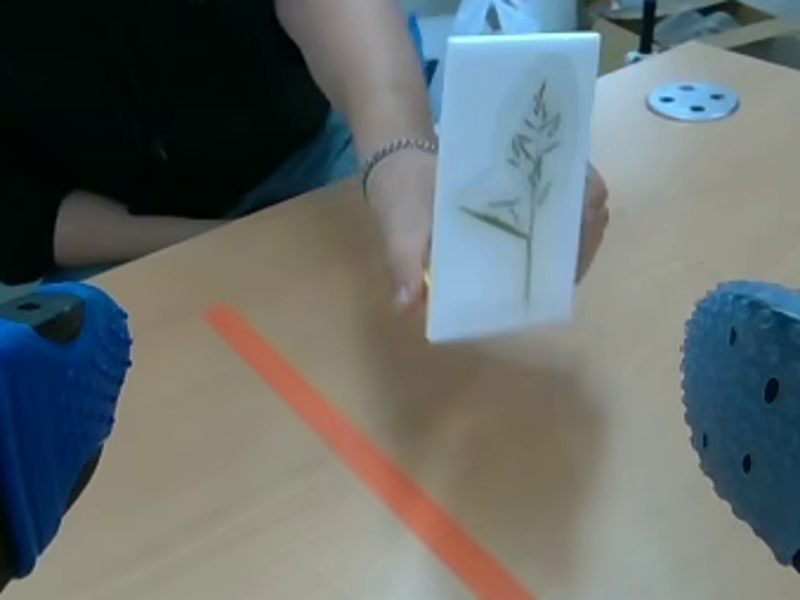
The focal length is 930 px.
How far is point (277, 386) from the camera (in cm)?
55.1
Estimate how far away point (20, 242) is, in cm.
86.8
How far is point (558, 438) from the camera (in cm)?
49.1
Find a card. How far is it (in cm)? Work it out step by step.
Position in the image: (508, 180)
Edge pixels: (503, 333), (522, 34)
Apparent span = √((522 - 503)² + (333 - 34)²) = 300 px
Physical span ≈ 13.7 cm
Depth = focal length · physical span / apparent span = 930 · 13.7 / 300 = 42.5 cm
